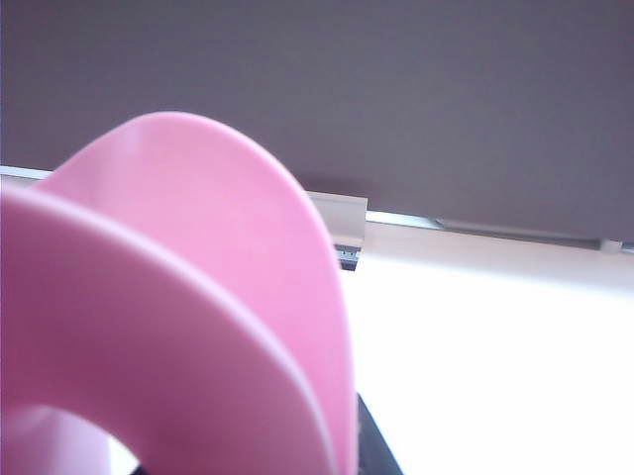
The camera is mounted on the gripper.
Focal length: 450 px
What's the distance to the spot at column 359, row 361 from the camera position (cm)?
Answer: 40.6 cm
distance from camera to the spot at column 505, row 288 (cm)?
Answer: 52.6 cm
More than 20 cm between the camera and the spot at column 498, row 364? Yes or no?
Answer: yes
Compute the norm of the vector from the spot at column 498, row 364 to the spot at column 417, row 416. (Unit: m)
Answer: 0.105 m
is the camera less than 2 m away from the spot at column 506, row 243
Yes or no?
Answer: yes
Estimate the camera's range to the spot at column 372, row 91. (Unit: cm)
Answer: 57.7 cm
